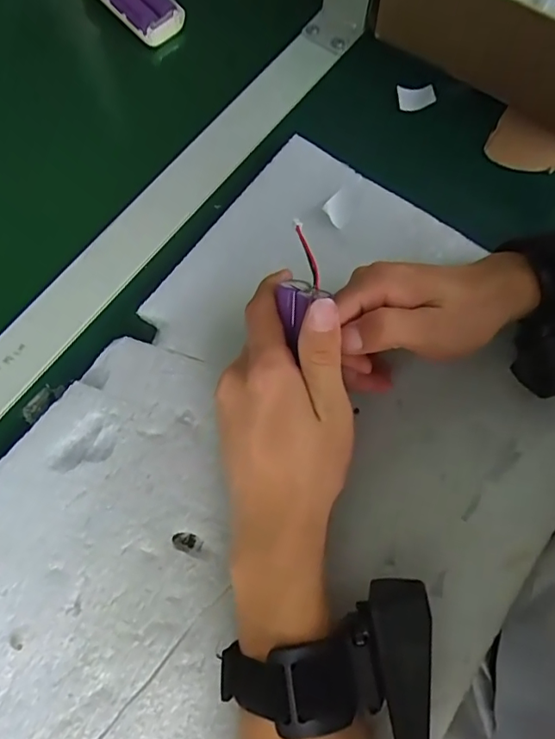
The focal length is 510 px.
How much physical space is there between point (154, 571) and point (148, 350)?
130 mm

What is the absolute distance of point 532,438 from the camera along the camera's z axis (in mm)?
312

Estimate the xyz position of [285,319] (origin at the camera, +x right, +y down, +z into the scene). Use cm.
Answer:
(0.4, -2.5, 25.8)

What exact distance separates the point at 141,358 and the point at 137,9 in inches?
11.50

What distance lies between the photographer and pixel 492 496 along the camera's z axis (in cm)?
30.2

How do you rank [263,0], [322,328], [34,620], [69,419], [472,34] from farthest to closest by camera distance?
[263,0] > [472,34] > [69,419] > [34,620] > [322,328]

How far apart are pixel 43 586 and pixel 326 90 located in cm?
44.7

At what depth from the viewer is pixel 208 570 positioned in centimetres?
28.8

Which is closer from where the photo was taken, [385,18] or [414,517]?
[414,517]

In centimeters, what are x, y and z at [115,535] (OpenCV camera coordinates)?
(-9.2, 9.4, 29.1)

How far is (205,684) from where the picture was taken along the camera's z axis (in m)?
0.27

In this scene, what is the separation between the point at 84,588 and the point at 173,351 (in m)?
0.14

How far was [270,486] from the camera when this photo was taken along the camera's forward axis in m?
0.24

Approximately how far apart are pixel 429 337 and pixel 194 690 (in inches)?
8.63

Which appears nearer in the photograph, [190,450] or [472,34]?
[190,450]

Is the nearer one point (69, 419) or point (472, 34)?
point (69, 419)

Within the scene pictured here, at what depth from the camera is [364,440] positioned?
311mm

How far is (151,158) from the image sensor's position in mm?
654

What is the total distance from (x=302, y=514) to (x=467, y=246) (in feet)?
0.72

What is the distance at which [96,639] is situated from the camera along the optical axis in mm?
275

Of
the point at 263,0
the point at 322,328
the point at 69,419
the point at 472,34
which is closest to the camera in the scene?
the point at 322,328

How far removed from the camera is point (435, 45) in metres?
0.37

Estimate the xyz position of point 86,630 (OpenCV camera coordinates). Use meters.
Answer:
(-0.102, 0.140, 0.276)
